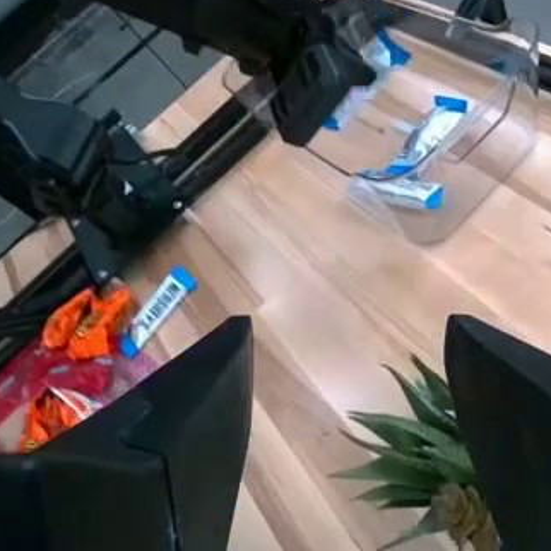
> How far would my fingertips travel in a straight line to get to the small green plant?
about 197 millimeters
